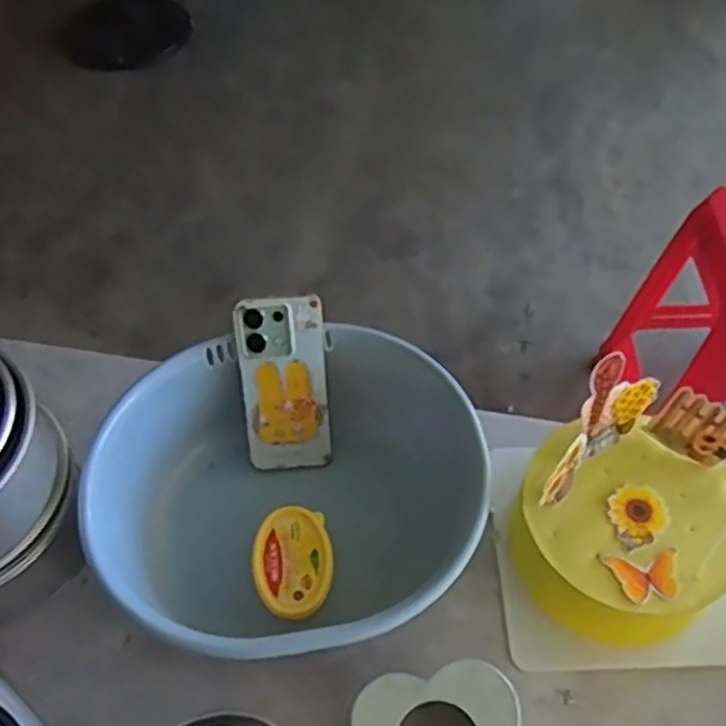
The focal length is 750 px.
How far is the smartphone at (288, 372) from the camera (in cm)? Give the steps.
Opposite edges: (277, 297), (288, 469)
Physical span parallel to the image plane ≈ 15.7 cm
Span in the image = √((288 - 277)² + (469 - 297)²) = 172 px
Distance = focal length × physical span / span in the image = 750 × 15.7 / 172 = 68.5 cm
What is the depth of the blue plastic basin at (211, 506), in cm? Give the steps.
Opposite edges: (80, 487), (490, 487)
Physical span parallel to the image plane ≈ 34.3 cm
Span in the image = 490 - 80 = 410 px
Distance = focal length × physical span / span in the image = 750 × 34.3 / 410 = 62.7 cm
